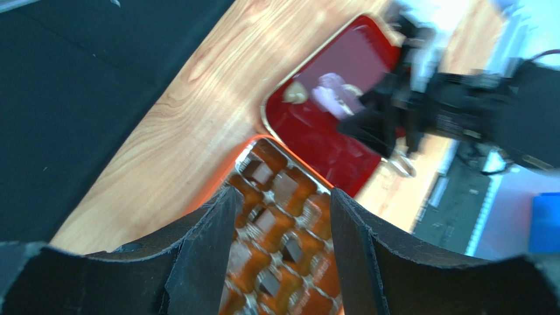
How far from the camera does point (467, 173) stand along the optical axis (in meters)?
0.47

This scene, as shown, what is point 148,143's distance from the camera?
28.2 centimetres

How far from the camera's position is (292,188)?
308mm

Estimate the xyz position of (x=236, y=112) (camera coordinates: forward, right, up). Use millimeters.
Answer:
(322, -54, 54)

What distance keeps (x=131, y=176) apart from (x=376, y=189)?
11.90 inches

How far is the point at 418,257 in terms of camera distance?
0.210 feet

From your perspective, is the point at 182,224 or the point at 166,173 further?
the point at 166,173

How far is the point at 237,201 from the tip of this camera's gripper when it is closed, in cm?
13.9

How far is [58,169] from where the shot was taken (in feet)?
0.79

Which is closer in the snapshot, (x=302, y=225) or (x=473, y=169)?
(x=302, y=225)

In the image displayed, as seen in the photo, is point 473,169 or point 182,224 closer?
point 182,224

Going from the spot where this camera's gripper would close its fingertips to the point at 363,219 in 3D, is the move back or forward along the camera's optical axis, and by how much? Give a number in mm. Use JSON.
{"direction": "back", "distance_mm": 52}

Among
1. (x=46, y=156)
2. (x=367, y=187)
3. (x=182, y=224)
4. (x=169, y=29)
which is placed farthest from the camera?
(x=367, y=187)

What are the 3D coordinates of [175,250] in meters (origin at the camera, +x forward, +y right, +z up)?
(0.070, -0.027, -0.023)

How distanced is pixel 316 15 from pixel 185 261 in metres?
0.39

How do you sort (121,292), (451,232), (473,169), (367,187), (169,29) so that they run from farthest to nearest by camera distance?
(473,169) > (451,232) > (367,187) > (169,29) > (121,292)

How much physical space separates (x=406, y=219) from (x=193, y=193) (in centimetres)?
30.1

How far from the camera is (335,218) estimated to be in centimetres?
13.0

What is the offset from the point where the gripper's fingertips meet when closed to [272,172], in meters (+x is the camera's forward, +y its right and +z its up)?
(0.143, -0.011, 0.006)

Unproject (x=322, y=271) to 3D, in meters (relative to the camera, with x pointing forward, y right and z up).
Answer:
(0.313, 0.043, -0.122)

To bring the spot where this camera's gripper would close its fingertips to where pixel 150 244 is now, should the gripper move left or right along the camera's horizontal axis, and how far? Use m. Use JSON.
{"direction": "left", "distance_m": 0.034}

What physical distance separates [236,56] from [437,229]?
38.1 centimetres

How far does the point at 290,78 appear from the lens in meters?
0.35

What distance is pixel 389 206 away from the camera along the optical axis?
0.40m

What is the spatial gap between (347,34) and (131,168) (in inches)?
12.84

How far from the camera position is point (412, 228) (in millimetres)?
413

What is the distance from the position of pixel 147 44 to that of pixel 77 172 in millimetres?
138
